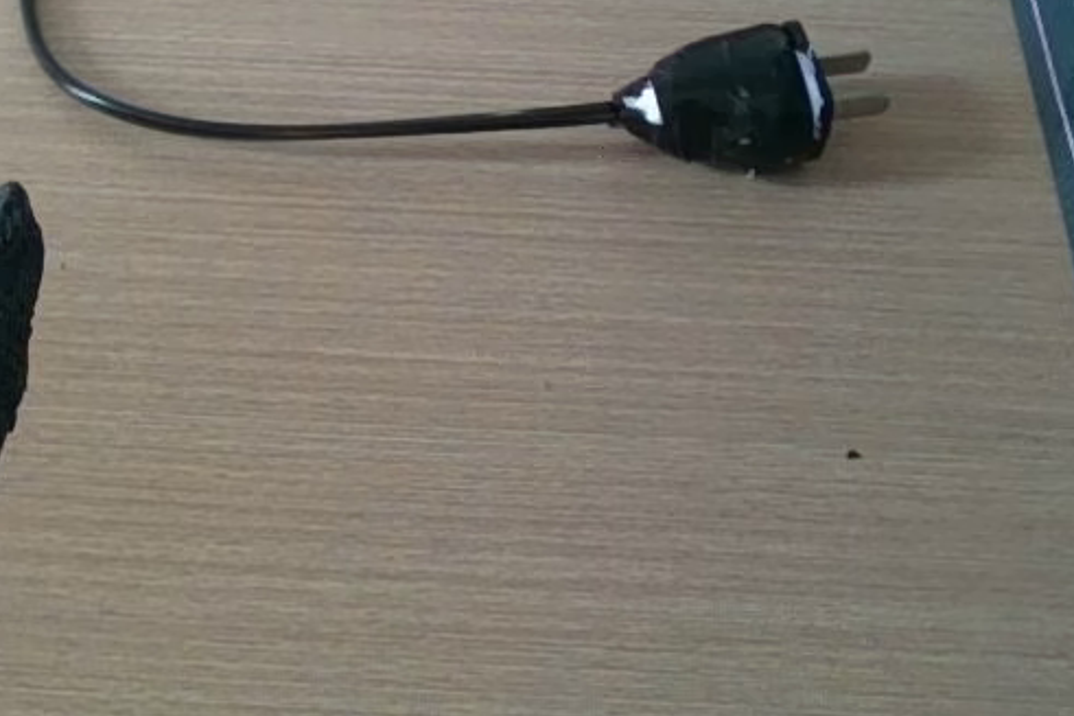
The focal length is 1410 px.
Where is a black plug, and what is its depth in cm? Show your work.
Position in the image: (740, 108)
Endpoints: (733, 31), (766, 169)
Apparent span = √((766 − 733)² + (169 − 31)²) = 142 px
Real span ≈ 2.9 cm
Distance from the camera = focal length × real span ÷ apparent span = 1410 × 2.9 ÷ 142 = 28.8 cm
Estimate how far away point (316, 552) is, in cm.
25.1
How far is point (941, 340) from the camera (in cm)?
27.5
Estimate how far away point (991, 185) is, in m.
0.298
